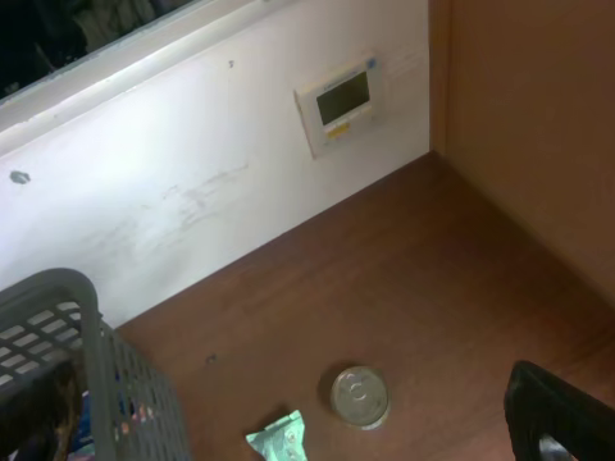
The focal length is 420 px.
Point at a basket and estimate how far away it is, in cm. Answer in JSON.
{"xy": [27, 328], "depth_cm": 47.3}
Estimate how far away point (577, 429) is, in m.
0.071
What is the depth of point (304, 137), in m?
0.613
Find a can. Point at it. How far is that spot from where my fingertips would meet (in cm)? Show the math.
Where the fingertips would meet: at (295, 381), depth ≈ 9.5 cm
Can: at (360, 398), depth ≈ 53.3 cm
Forward = object depth − fingertip depth = 53.3 − 9.5 = 43.8 cm
Right of the fingertips ≈ 8.3 cm
Down from the fingertips ≈ 18.4 cm
Distance = √(forward² + right² + down²) = √(43.8² + 8.3² + 18.4²) = 48.2 cm
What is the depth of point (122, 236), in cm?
58.9
